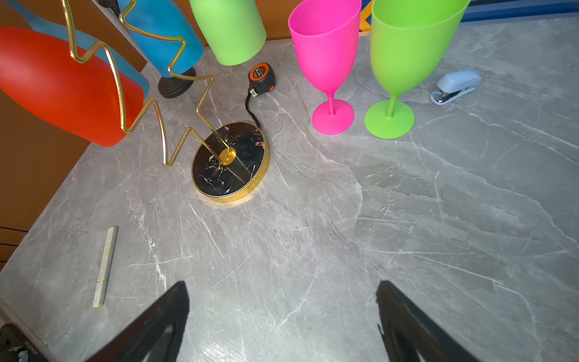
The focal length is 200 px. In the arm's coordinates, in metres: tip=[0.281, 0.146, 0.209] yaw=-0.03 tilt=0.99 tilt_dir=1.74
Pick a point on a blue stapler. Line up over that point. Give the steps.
Blue stapler: at (456, 86)
Where the gripper would land: (328, 293)
Offset right in the picture: about 0.212 m
Offset up in the picture: about 0.248 m
Picture right, in the arm's axes = (cos(yaw), sin(yaw)) = (cos(-0.03), sin(-0.03)) = (1.000, -0.030)
Picture up, in the arm's axes = (-sin(yaw), cos(yaw)) = (0.030, 1.000)
Move = offset right * picture right + offset up * picture up = 0.212 * (1.000, -0.030) + 0.248 * (0.030, 1.000) = (0.219, 0.242) m
Target = tip + move = (0.281, 0.146) + (0.219, 0.242) = (0.500, 0.388) m
Distance to move = sqrt(0.219^2 + 0.242^2) = 0.326 m
Already lined up (within 0.02 m)? 0.326 >= 0.02, so no
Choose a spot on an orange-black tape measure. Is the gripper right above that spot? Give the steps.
Orange-black tape measure: at (261, 76)
Where the gripper would land: (328, 293)
Offset right in the picture: about -0.096 m
Offset up in the picture: about 0.371 m
Picture right, in the arm's axes = (cos(yaw), sin(yaw)) = (cos(-0.03), sin(-0.03)) = (1.000, -0.030)
Picture up, in the arm's axes = (-sin(yaw), cos(yaw)) = (0.030, 1.000)
Move = offset right * picture right + offset up * picture up = -0.096 * (1.000, -0.030) + 0.371 * (0.030, 1.000) = (-0.085, 0.374) m
Target = tip + move = (0.281, 0.146) + (-0.085, 0.374) = (0.196, 0.520) m
Distance to move = sqrt((-0.085)^2 + 0.374^2) = 0.384 m
Lined up (within 0.02 m)? 0.384 >= 0.02, so no
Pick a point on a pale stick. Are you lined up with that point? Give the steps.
Pale stick: at (104, 266)
Where the gripper would land: (328, 293)
Offset right in the picture: about -0.400 m
Offset up in the picture: about 0.038 m
Picture right, in the arm's axes = (cos(yaw), sin(yaw)) = (cos(-0.03), sin(-0.03)) = (1.000, -0.030)
Picture up, in the arm's axes = (-sin(yaw), cos(yaw)) = (0.030, 1.000)
Move = offset right * picture right + offset up * picture up = -0.400 * (1.000, -0.030) + 0.038 * (0.030, 1.000) = (-0.399, 0.050) m
Target = tip + move = (0.281, 0.146) + (-0.399, 0.050) = (-0.118, 0.196) m
Distance to move = sqrt((-0.399)^2 + 0.050^2) = 0.402 m
Lined up (within 0.02 m)? 0.402 >= 0.02, so no
